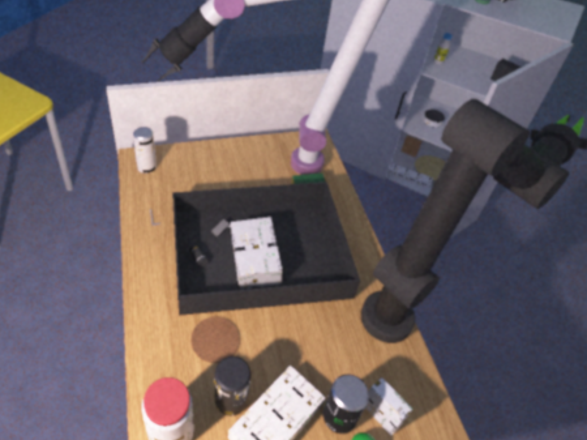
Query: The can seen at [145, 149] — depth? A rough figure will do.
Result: About 136 centimeters from the camera.
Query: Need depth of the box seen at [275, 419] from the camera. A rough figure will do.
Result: 103 centimeters from the camera.
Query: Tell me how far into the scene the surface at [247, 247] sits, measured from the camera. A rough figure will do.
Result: 124 centimeters.
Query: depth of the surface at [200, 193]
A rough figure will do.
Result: Approximately 132 centimeters.
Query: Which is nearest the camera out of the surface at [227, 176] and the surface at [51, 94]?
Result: Pretty sure it's the surface at [227, 176].
